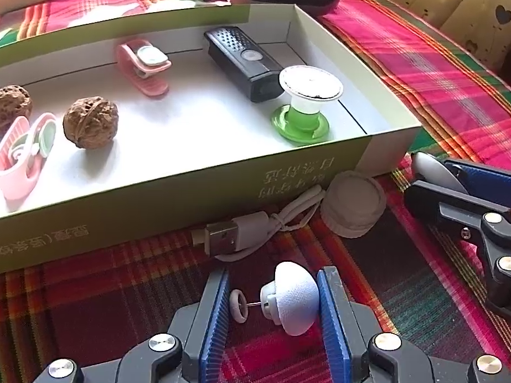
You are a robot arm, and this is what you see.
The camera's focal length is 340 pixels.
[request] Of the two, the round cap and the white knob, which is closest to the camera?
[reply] The white knob.
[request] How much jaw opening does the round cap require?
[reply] 2.7 cm.
